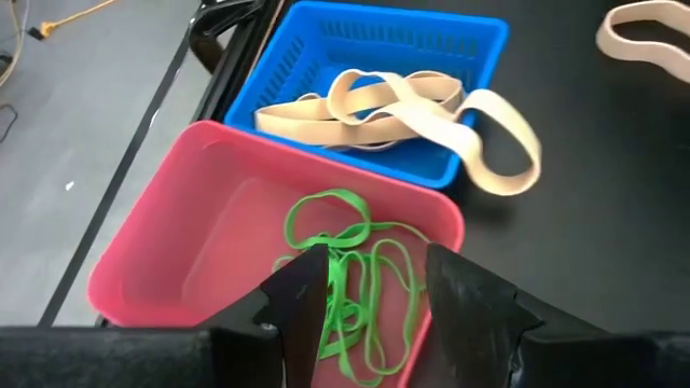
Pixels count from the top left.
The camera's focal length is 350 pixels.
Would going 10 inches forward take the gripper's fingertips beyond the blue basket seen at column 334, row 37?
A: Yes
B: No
A
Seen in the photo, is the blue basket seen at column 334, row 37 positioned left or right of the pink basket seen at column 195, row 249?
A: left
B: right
B
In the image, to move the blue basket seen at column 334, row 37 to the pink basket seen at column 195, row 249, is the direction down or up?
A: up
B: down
B
